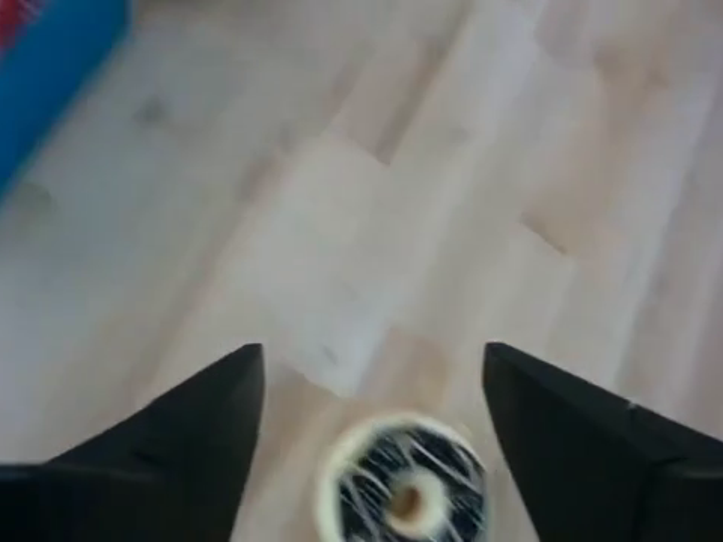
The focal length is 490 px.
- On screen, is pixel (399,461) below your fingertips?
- Yes.
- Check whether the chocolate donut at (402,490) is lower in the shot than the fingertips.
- Yes.
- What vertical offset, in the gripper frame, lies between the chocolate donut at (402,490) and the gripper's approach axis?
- Move 4.5 inches down.
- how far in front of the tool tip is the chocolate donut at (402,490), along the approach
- 3.2 inches ahead.
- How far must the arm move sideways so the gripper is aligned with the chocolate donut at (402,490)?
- Looks like 0.9 inches right.
